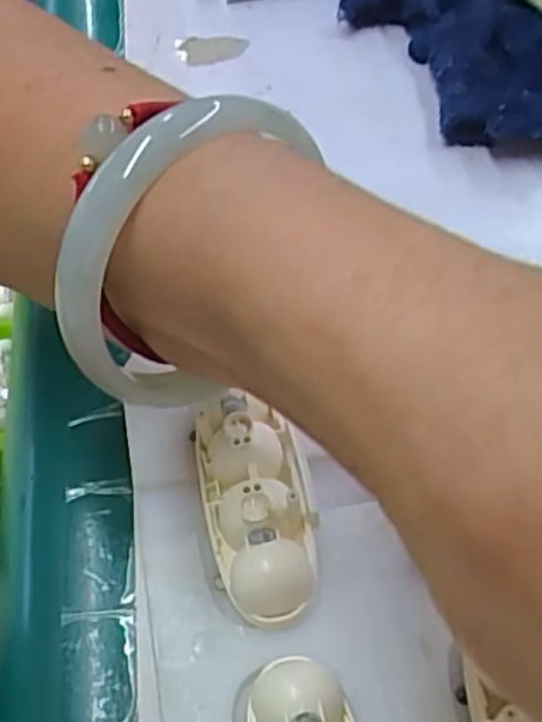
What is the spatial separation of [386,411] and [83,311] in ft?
0.201

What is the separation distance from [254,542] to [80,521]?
0.201 ft

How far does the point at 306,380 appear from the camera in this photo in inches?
4.25

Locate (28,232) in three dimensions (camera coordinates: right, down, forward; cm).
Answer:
(-4.7, -2.5, 15.4)

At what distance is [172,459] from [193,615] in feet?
0.132

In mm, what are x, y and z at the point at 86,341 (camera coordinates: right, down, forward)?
(-33, -3, 141)

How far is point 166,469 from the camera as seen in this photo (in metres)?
0.199

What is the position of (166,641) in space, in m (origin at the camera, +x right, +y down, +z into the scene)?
(-0.023, 0.062, 0.174)

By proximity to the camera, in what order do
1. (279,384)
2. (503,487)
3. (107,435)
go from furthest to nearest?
(107,435) > (279,384) > (503,487)

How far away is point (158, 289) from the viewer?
0.442ft

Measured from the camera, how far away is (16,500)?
0.724 feet

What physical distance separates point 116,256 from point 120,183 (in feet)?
0.042

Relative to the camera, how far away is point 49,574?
20.4 centimetres

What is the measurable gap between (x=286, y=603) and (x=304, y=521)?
19 millimetres

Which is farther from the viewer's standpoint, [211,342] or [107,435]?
[107,435]

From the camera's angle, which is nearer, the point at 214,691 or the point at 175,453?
the point at 214,691

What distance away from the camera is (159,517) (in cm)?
19.3

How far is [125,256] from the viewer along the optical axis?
0.135 m

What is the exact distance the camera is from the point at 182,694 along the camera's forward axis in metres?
0.166

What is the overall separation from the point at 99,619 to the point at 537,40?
0.266 metres

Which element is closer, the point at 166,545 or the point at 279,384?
the point at 279,384

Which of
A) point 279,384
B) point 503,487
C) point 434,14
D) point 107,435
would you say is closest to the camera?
point 503,487

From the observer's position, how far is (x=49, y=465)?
0.725ft
